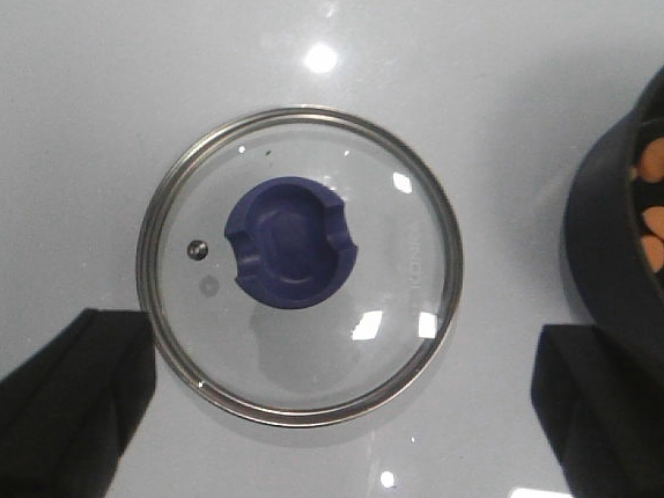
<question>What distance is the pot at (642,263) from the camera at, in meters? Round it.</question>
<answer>0.22m</answer>
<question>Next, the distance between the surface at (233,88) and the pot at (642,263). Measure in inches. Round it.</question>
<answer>9in</answer>
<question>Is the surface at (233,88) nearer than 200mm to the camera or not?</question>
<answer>nope</answer>
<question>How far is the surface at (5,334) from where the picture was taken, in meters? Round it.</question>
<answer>0.31m</answer>
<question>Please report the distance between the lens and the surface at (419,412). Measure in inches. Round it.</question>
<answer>12in</answer>
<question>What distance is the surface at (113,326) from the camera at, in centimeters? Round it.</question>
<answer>10cm</answer>
